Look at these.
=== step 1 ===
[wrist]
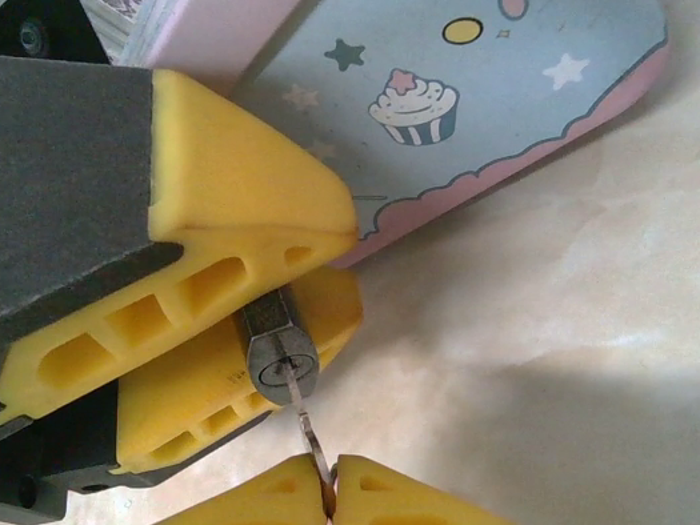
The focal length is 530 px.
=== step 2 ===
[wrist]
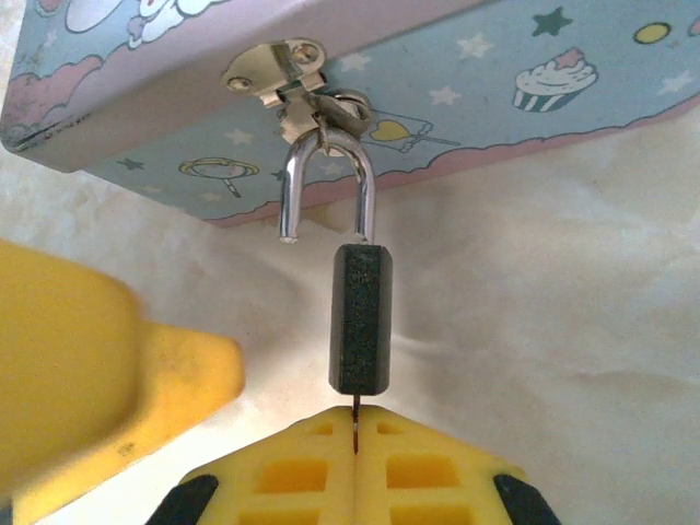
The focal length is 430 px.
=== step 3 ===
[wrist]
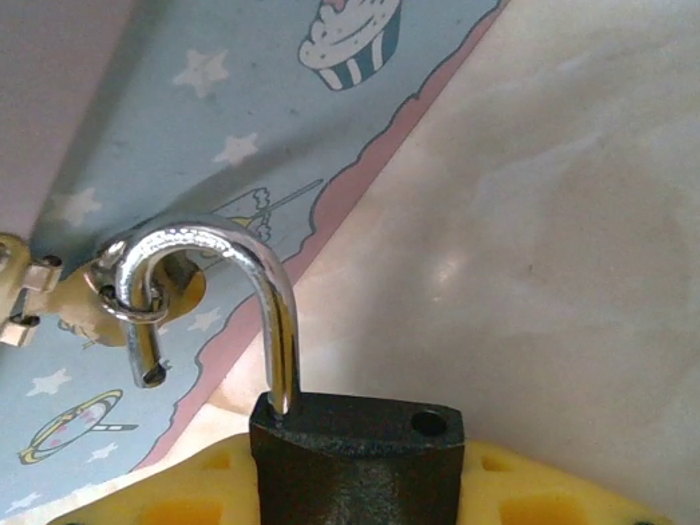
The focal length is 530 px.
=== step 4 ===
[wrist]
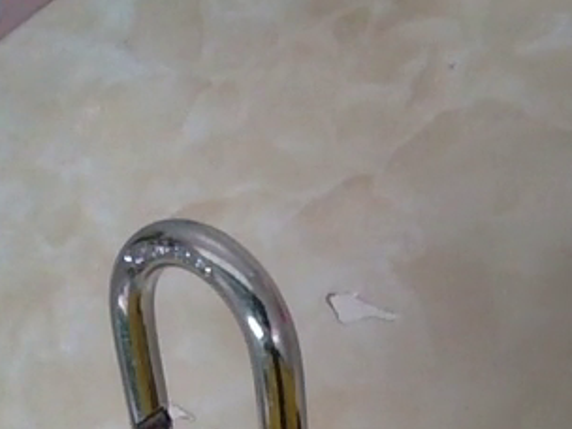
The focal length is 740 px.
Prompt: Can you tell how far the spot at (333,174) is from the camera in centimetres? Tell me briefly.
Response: Approximately 17.6cm.

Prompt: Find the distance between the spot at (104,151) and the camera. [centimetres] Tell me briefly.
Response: 20.0cm.

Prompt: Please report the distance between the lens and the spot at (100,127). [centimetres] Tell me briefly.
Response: 20.2cm.

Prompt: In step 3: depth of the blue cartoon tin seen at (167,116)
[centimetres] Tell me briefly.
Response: Somewhere near 6.3cm.

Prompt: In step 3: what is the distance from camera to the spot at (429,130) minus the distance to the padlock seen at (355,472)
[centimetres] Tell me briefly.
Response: That's about 2.3cm.

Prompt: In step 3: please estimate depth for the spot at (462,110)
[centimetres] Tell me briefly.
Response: About 9.3cm.

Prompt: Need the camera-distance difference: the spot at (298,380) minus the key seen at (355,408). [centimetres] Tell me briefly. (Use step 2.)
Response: It's 5.3cm farther away.

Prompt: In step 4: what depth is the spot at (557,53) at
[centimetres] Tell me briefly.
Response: Somewhere near 16.2cm.

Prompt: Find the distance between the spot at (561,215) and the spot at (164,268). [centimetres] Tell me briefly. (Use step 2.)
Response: About 15.5cm, straight-line.

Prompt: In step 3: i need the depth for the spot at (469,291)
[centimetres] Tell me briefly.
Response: 9.3cm, roughly.

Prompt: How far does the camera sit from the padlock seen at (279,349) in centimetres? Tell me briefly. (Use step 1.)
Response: About 9.4cm.

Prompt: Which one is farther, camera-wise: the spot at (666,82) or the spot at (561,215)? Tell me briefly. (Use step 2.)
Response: the spot at (561,215)

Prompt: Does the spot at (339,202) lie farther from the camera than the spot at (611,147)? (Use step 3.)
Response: Yes.

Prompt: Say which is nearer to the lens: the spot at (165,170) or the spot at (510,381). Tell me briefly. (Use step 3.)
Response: The spot at (165,170), I think.

